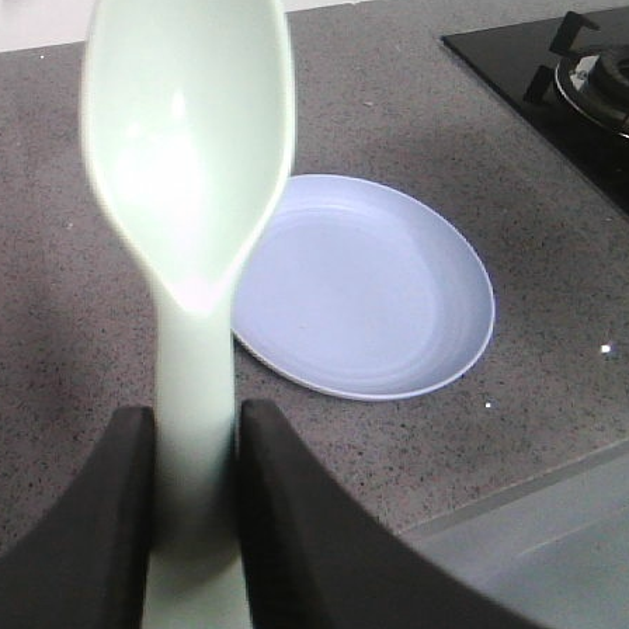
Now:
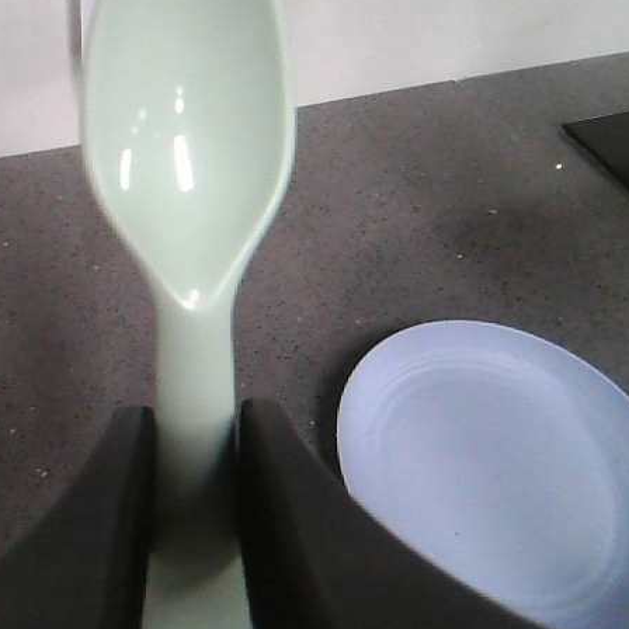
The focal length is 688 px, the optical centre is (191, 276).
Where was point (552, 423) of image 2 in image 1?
[394, 253]
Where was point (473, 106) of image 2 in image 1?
[365, 23]
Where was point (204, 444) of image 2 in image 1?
moved
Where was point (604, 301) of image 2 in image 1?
[456, 169]
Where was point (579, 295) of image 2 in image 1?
[434, 165]
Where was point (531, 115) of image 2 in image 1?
[415, 31]
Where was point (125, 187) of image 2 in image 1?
moved
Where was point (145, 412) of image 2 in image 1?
on the gripper
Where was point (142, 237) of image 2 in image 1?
moved
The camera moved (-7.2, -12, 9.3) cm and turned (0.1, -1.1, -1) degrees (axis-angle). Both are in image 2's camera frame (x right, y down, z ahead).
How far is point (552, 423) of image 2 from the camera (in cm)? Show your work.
Same point in image 1: (394, 253)
Lens distortion: small
Corrected for the turn = (394, 253) rotated by (-0.1, 1.1, 1) degrees = (409, 258)
Parallax in y = 258 - 423 = -165 px
Pixels from centre = 258 - 276 = -18 px
Depth = (focal length * move down - pixels from centre * move ahead) / parallax = (688 * (-12) - (-18) * 9.3) / (-165) = (-8256 - (-167.4)) / (-165) = -8088.6 / (-165) = 49.0 cm
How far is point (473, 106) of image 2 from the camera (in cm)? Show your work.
Same point in image 1: (365, 23)
Lens distortion: small
Corrected for the turn = (365, 23) rotated by (-0.1, 1.1, 1) degrees = (383, 26)
Parallax in x = 383 - 473 = -90 px
Pixels from centre = 383 - 191 = 192 px
Depth = (focal length * move right - pixels from centre * move ahead) / parallax = (688 * (-7.2) - 192 * 9.3) / (-90) = (-4953.6 - 1785.6) / (-90) = -6739.2 / (-90) = 74.9 cm
